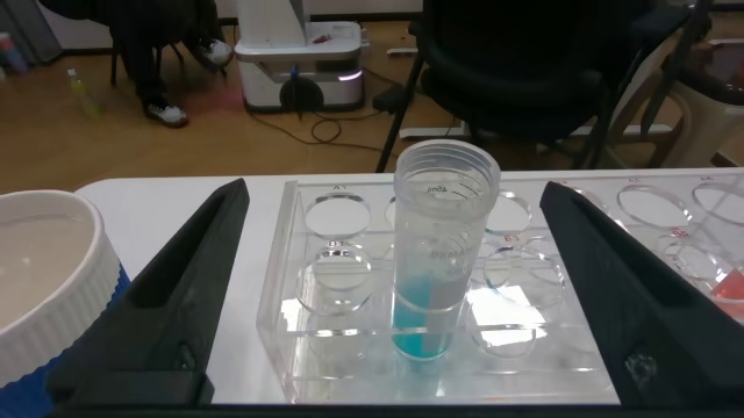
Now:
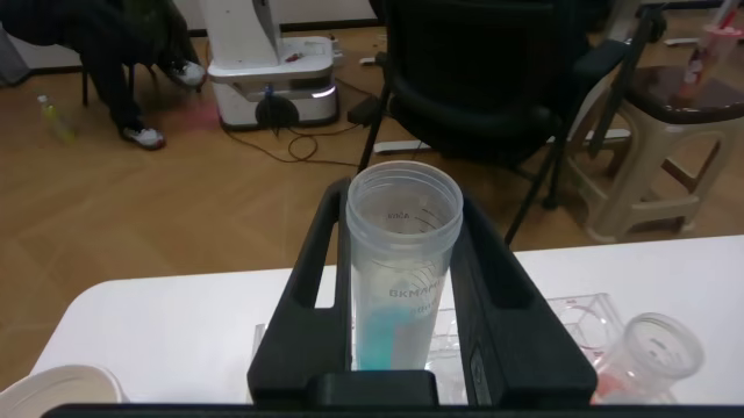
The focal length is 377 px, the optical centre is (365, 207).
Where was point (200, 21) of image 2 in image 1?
[231, 9]
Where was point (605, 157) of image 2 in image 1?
[646, 149]
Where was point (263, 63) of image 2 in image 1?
[290, 43]
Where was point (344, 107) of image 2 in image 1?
[370, 93]
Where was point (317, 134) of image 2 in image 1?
[342, 118]
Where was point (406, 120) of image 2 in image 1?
[439, 94]
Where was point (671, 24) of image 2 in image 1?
[716, 26]
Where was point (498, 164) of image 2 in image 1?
[537, 139]
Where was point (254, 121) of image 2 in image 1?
[278, 103]
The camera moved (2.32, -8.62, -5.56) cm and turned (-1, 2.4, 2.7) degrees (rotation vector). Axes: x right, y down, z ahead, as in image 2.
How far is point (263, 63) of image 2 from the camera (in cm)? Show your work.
In image 1: (290, 43)
Lens distortion: small
With the camera's turn undone = (290, 43) rotated by (1, -2.4, -2.7) degrees = (265, 38)
Disparity in y = 38 - 63 = -25 px
Pixels from centre = 38 - 207 = -169 px
Depth = (focal length × move down - pixels from centre × move ahead) / disparity = (377 × (-8.62) - (-169) × (-5.56)) / (-25) = (-3249.74 - 939.64) / (-25) = -4189.38 / (-25) = 167.6 cm
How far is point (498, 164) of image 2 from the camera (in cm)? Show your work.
In image 1: (537, 139)
Lens distortion: small
With the camera's turn undone = (537, 139) rotated by (1, -2.4, -2.7) degrees = (515, 126)
Disparity in y = 126 - 164 = -38 px
Pixels from centre = 126 - 207 = -81 px
Depth = (focal length × move down - pixels from centre × move ahead) / disparity = (377 × (-8.62) - (-81) × (-5.56)) / (-38) = (-3249.74 - 450.36) / (-38) = -3700.1 / (-38) = 97.4 cm
